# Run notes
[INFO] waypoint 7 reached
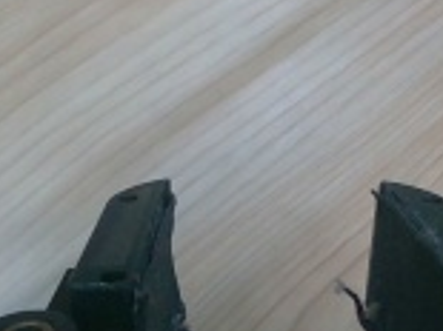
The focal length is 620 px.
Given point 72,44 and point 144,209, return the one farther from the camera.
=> point 72,44
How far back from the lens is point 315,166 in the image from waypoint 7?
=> roughly 17.6 centimetres
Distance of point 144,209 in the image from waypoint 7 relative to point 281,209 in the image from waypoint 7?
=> roughly 7.9 centimetres
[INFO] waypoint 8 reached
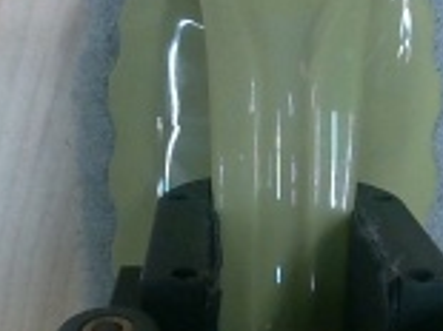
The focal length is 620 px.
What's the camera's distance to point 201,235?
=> roughly 8.7 centimetres
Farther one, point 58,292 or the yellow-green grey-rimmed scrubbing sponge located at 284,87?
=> point 58,292
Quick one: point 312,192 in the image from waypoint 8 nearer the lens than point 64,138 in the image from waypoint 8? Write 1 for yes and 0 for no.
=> 1
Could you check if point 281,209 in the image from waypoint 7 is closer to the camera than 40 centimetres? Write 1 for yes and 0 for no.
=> 1
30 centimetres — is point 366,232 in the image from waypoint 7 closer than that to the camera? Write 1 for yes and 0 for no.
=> 1
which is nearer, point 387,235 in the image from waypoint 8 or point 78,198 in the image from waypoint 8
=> point 387,235 in the image from waypoint 8
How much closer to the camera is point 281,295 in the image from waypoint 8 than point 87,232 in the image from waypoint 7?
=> 7.0 centimetres
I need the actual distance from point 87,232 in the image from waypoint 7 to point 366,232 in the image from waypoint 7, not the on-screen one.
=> roughly 7.5 centimetres
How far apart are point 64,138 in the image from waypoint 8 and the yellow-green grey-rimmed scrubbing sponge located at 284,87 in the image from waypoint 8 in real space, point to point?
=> roughly 9.2 centimetres
